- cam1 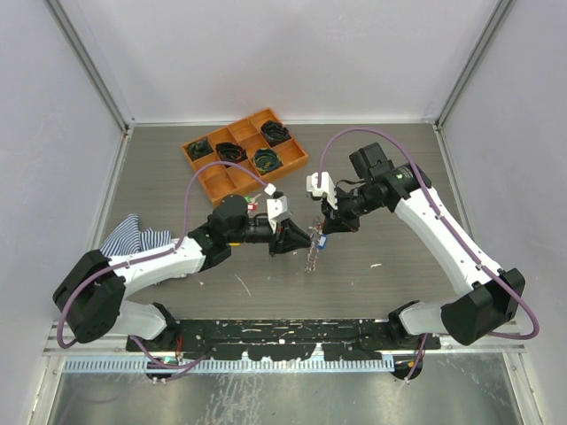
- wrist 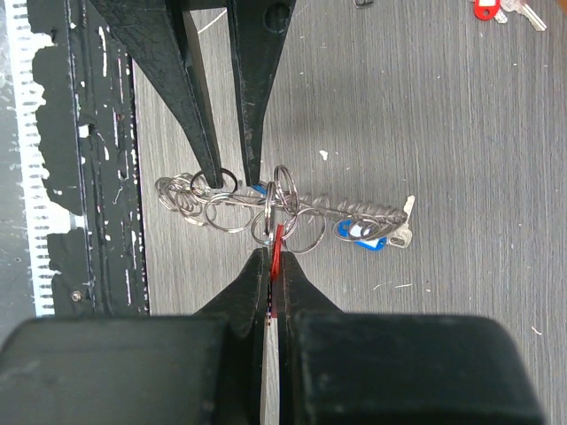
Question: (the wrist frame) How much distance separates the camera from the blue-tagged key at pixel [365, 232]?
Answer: 13.6 inches

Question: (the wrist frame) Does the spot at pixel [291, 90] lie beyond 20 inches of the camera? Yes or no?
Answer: no

